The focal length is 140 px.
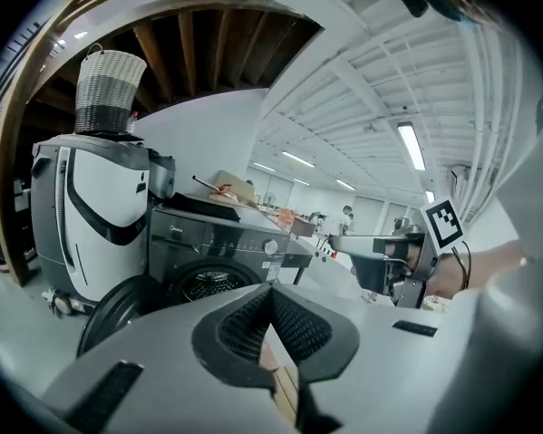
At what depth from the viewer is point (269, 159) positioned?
550.1cm

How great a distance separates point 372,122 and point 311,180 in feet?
15.75

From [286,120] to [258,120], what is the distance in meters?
0.96

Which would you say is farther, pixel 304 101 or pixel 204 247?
pixel 304 101

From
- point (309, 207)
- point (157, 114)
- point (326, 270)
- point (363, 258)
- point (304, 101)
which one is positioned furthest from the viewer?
point (309, 207)

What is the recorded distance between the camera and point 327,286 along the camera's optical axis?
2.35 m

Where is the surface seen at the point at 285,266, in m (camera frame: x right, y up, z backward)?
(0.126, -0.462, -1.223)

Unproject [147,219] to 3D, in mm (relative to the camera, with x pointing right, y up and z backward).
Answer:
(-908, -22, -796)

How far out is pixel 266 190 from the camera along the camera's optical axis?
6.81 m

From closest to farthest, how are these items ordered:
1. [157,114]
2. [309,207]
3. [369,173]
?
[157,114] < [369,173] < [309,207]

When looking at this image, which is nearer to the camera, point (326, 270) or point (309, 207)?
point (326, 270)

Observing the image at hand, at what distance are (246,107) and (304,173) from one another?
4.77m

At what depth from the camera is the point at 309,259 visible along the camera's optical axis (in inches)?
52.96

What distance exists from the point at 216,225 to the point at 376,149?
3410 mm

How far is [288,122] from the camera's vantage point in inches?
101.84

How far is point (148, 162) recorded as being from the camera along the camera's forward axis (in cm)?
66.1

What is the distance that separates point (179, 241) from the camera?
0.45 m

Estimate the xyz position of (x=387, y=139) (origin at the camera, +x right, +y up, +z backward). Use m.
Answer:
(2.109, 1.390, -1.851)

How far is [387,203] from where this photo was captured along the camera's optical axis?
15.250 feet

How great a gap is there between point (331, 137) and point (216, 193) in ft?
9.20

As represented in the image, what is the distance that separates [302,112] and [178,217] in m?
2.72

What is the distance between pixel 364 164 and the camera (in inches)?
128.22

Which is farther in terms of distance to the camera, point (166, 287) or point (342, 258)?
point (342, 258)
